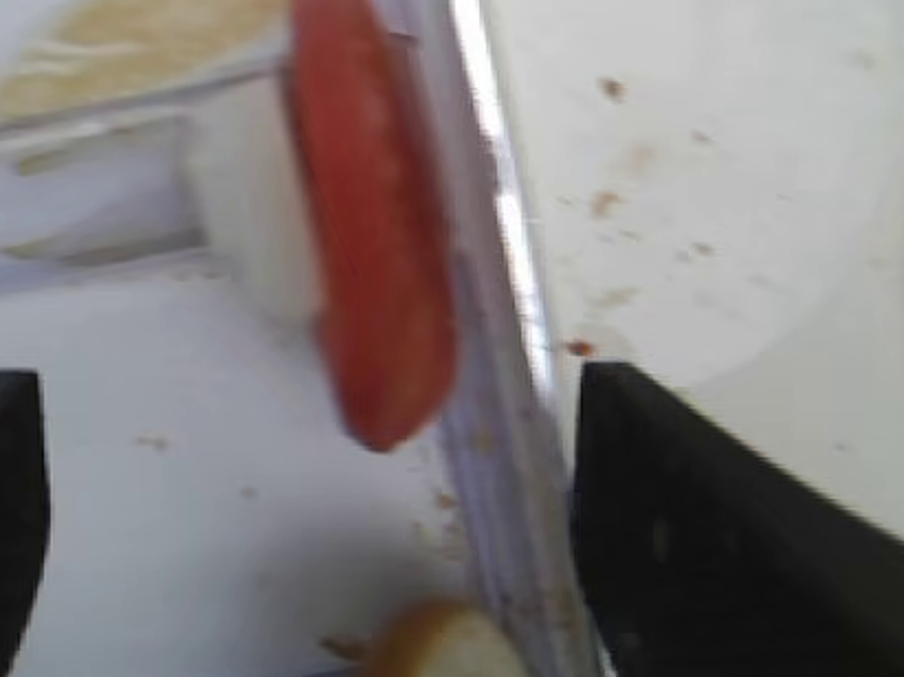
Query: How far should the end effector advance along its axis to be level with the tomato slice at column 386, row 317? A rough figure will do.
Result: 5 cm
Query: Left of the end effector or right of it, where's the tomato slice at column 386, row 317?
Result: right
